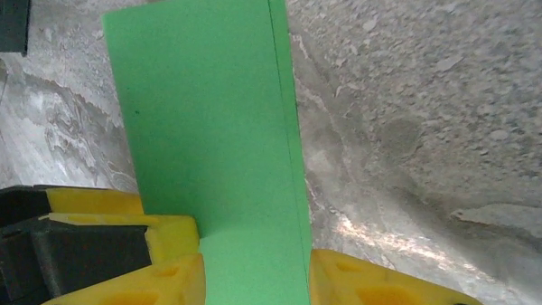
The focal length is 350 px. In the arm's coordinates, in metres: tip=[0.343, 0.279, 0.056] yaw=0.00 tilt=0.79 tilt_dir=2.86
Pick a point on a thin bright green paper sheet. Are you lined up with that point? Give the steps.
Thin bright green paper sheet: pixel (201, 59)
Spot straight below the gripper: (335, 217)
Gap right in the picture ≈ -0.059 m
Gap up in the picture ≈ 0.053 m
Picture right, in the arm's axes = (cos(yaw), sin(yaw)) = (cos(0.00), sin(0.00)) = (1.000, 0.000)
Picture up, in the arm's axes = (-sin(yaw), cos(yaw)) = (0.000, 1.000)
Move = gap right × picture right + gap up × picture up = -0.059 × (1.000, 0.000) + 0.053 × (0.000, 1.000) = (-0.059, 0.053) m
New position = tip + move = (0.343, 0.279) + (-0.059, 0.053) = (0.284, 0.332) m
Distance to move = √((-0.059)² + 0.053²) = 0.079 m
Lined up (within 0.02 m)? 0.079 ≥ 0.02, so no
